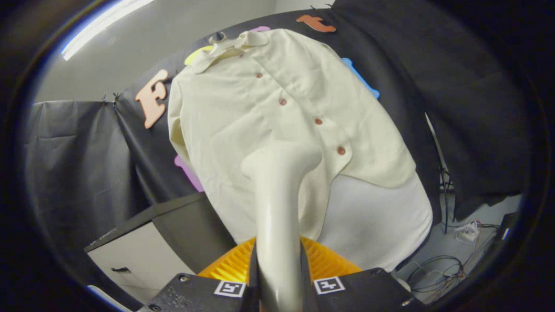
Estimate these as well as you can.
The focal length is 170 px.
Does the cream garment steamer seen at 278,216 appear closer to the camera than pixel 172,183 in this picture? Yes.
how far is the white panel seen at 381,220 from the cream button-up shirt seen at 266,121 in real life 30.4 centimeters.
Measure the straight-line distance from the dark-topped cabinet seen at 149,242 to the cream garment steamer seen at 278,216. 19.6 centimeters.
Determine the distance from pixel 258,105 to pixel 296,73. 12.4 centimeters.
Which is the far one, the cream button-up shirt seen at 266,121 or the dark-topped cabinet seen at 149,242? The cream button-up shirt.
